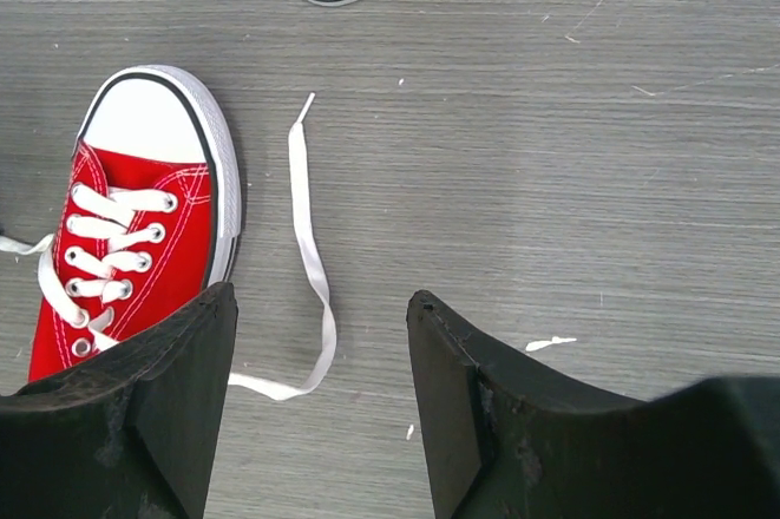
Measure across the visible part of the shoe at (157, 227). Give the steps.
Physical size ≈ 8.8 cm
Opposite edges: (60, 219), (238, 235)
Apparent size = √((238 - 60)² + (235 - 219)²) = 179 px
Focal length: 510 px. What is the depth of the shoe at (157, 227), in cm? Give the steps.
Depth = focal length × physical size / apparent size = 510 × 8.8 / 179 = 25.1 cm
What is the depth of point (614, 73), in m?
0.277
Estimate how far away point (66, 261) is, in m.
0.251
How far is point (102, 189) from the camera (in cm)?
25.2
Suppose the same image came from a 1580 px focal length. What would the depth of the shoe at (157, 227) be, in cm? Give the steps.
Depth = focal length × physical size / apparent size = 1580 × 8.8 / 179 = 77.7 cm
